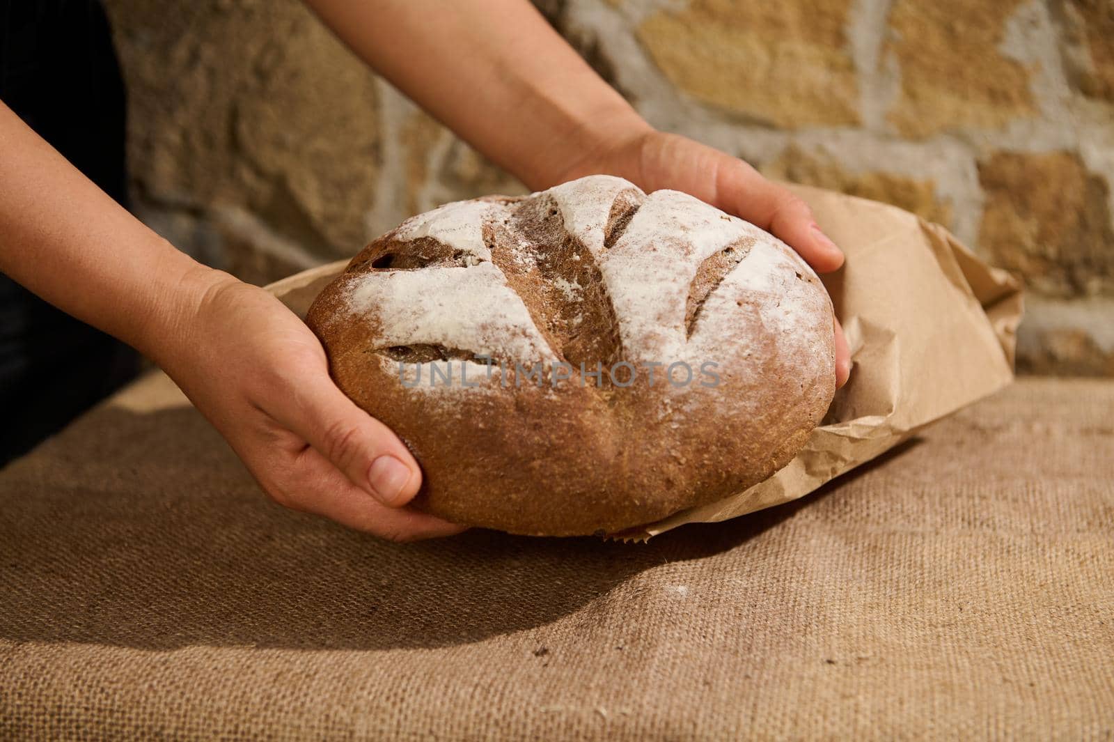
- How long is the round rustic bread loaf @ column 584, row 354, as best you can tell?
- 207 mm
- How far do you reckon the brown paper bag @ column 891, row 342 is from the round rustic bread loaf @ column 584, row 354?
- 180 mm
